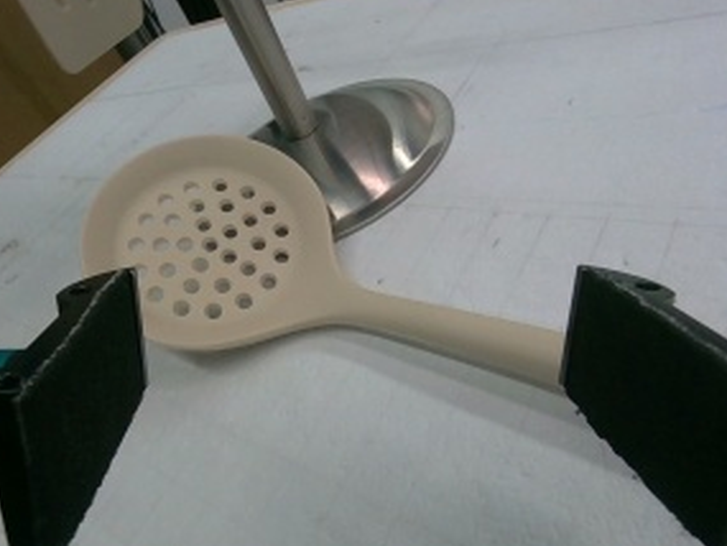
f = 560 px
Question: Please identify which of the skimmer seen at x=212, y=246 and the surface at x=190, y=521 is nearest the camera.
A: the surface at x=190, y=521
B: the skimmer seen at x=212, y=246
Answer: A

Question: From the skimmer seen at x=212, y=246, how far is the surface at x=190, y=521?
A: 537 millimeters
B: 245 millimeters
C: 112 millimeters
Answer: C

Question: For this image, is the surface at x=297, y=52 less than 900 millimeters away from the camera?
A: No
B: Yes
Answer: B

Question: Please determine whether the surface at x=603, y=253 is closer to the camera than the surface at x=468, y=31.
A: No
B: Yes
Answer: B

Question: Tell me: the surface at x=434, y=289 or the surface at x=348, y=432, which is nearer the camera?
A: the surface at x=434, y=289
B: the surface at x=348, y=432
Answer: B

